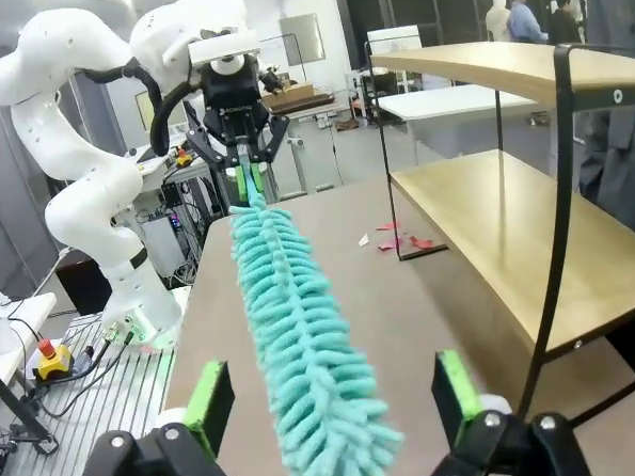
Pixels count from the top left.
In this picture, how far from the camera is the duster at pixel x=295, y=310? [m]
0.252 m from the camera.
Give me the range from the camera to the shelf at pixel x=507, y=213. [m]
I'd say 0.405 m.
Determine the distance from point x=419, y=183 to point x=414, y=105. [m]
My estimate is 1.418 m.
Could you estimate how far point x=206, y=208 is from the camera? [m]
Approximately 2.452 m.
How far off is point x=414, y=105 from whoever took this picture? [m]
Around 1.779 m.
